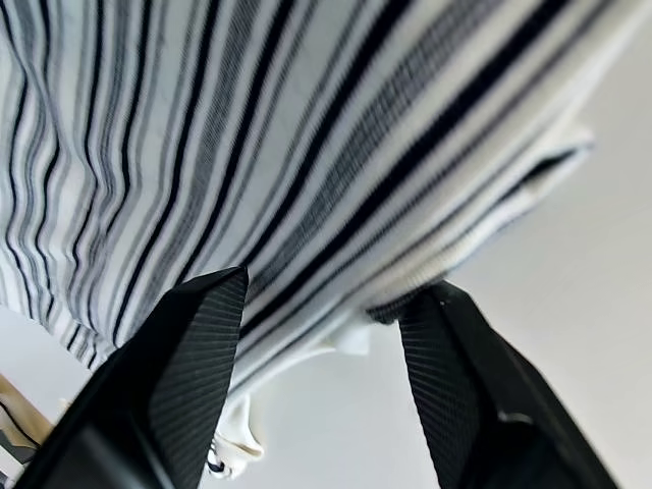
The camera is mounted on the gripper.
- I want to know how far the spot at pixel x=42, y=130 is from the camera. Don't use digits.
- one hundred twenty-seven millimetres
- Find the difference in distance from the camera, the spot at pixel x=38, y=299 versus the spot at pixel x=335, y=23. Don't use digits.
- one hundred seventeen millimetres
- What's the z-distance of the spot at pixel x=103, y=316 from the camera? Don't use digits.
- one hundred sixty-two millimetres
